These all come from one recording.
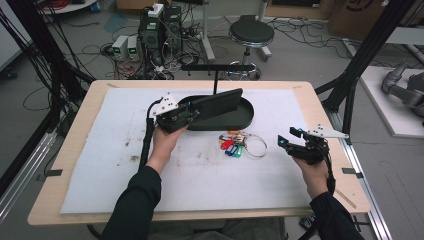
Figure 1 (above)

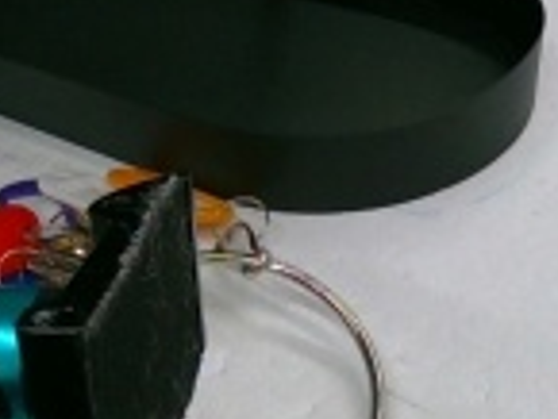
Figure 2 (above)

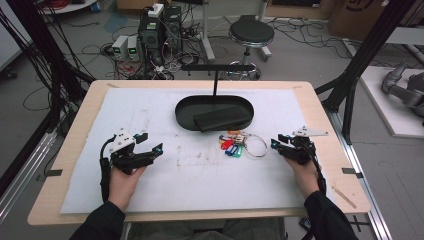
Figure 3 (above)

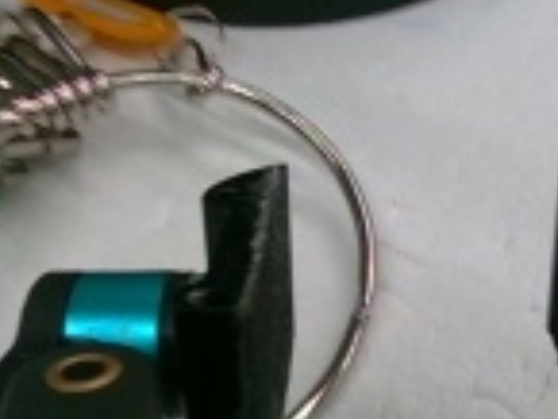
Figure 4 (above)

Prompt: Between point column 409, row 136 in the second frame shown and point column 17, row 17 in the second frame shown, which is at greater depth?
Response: point column 17, row 17 in the second frame shown

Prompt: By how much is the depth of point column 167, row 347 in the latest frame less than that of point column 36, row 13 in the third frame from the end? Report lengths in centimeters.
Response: 31.7

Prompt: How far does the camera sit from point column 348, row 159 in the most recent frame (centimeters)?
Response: 18.2

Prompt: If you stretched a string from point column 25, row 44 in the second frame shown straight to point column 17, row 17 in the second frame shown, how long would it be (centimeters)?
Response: 3.0

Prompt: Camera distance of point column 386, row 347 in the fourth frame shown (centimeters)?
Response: 14.9

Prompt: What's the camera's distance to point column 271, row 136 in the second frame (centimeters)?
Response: 25.2

